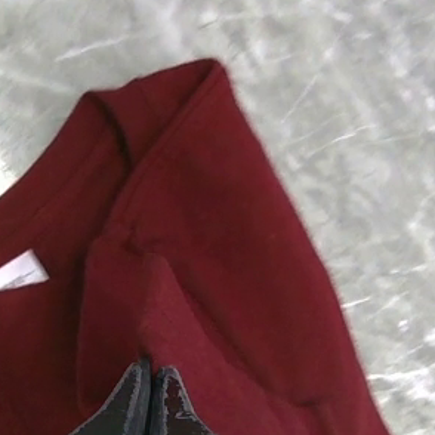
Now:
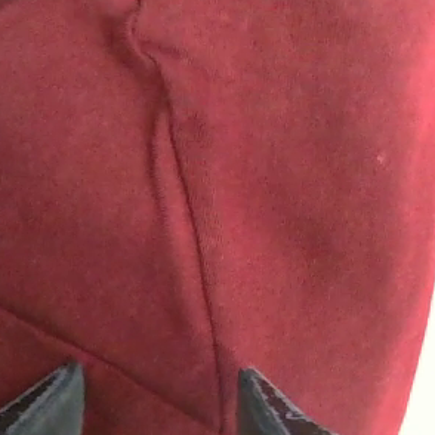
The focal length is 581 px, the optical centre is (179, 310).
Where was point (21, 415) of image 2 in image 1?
on the gripper
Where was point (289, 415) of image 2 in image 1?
on the gripper
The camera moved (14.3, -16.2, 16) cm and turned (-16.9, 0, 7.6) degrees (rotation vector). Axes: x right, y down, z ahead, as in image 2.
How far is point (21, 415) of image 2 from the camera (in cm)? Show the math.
Match in image 1: it moves with the camera, so can't triangulate
Depth: about 10.6 cm
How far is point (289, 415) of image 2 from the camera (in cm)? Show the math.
Match in image 1: it moves with the camera, so can't triangulate
Depth: about 10.8 cm
